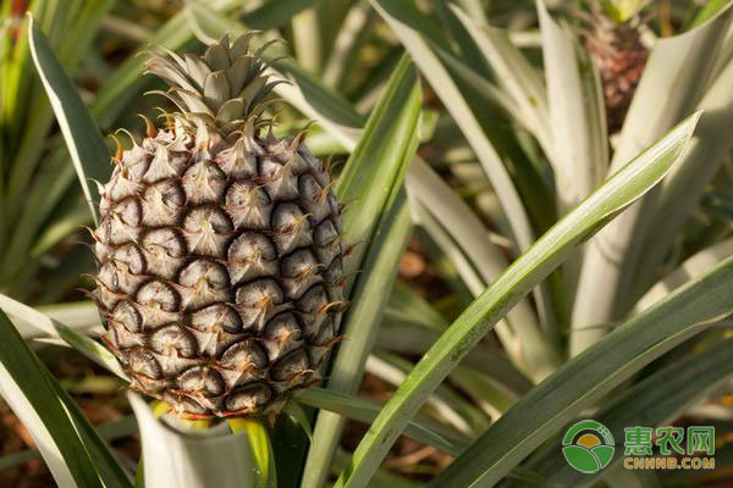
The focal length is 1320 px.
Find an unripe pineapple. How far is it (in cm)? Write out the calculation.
Pixel: (219, 248)
Edge pixels: (215, 43), (222, 412)
Size in the image = sqrt((222 - 215)^2 + (412 - 43)^2) = 369 px
True size: about 19.3 cm
Distance from the camera = focal length * true size / size in the image = 1320 * 19.3 / 369 = 69.0 cm
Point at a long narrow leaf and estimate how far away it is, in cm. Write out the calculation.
Pixel: (382, 248)
Edge pixels: (320, 482), (404, 57)
Size in the image = sqrt((404 - 320)^2 + (482 - 57)^2) = 433 px
True size: about 26.4 cm
Distance from the camera = focal length * true size / size in the image = 1320 * 26.4 / 433 = 80.5 cm
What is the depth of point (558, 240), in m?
0.66
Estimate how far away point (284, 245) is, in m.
0.68
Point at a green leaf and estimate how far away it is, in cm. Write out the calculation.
Pixel: (72, 120)
Edge pixels: (33, 22), (97, 222)
Size in the image = sqrt((97 - 33)^2 + (222 - 22)^2) = 210 px
True size: about 12.5 cm
Distance from the camera = focal length * true size / size in the image = 1320 * 12.5 / 210 = 78.6 cm
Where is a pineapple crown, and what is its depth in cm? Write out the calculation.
Pixel: (216, 84)
Edge pixels: (145, 71), (281, 82)
Size in the image = sqrt((281 - 145)^2 + (82 - 71)^2) = 136 px
True size: about 7.1 cm
Distance from the camera = focal length * true size / size in the image = 1320 * 7.1 / 136 = 68.9 cm
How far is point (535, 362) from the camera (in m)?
0.93
